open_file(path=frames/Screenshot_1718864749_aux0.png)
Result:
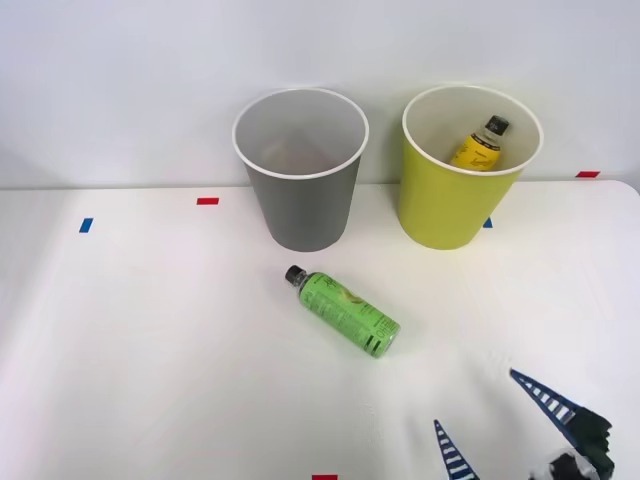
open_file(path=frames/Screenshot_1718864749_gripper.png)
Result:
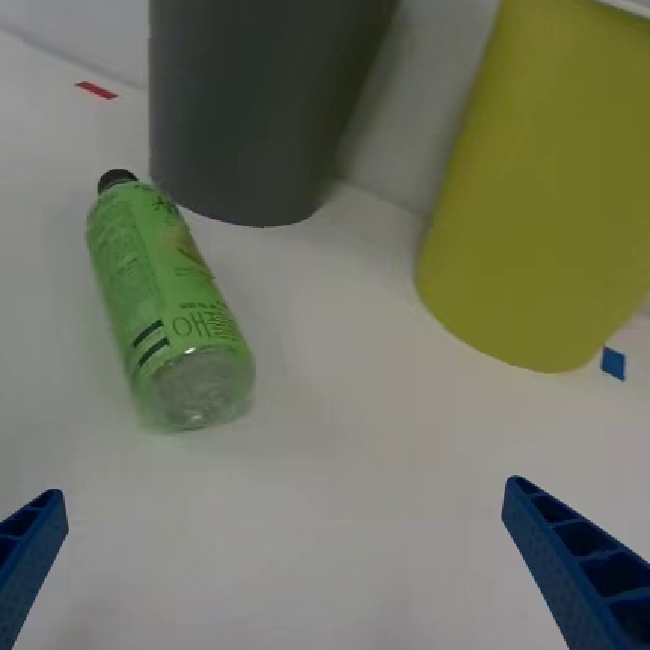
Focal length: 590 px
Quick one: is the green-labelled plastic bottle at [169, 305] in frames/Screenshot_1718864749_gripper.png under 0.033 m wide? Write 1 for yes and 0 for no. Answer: 0
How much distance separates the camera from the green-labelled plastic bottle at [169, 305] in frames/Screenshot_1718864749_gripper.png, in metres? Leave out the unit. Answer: 0.296
